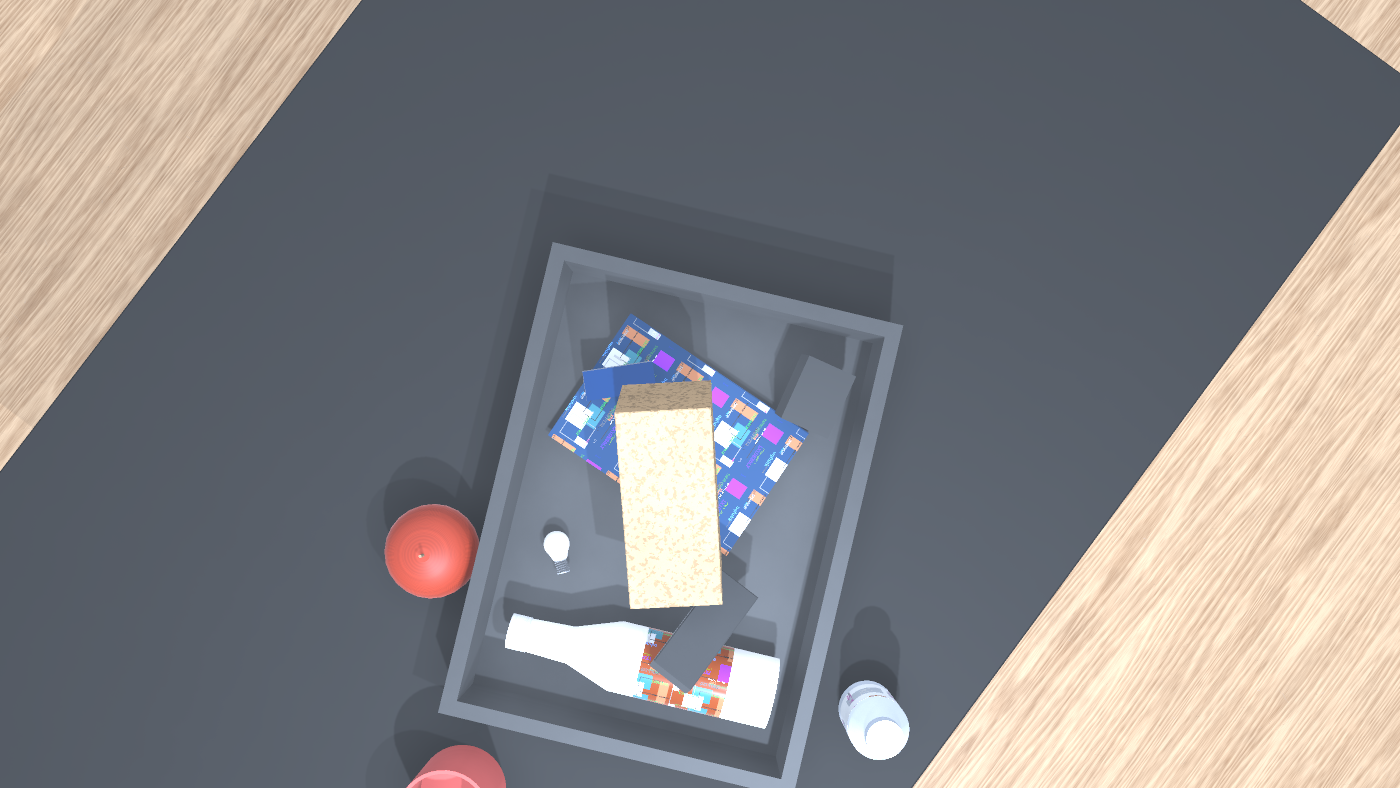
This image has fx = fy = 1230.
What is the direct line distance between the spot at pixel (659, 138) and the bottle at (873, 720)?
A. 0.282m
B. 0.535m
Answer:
B
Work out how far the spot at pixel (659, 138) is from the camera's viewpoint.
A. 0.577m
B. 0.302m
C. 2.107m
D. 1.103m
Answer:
D
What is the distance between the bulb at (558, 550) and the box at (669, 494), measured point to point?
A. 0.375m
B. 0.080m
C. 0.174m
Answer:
C
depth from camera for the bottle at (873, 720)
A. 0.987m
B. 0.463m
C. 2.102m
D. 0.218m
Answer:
A
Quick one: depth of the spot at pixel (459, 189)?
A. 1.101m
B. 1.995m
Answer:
A
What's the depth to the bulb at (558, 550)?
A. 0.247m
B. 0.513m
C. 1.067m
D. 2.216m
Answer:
C
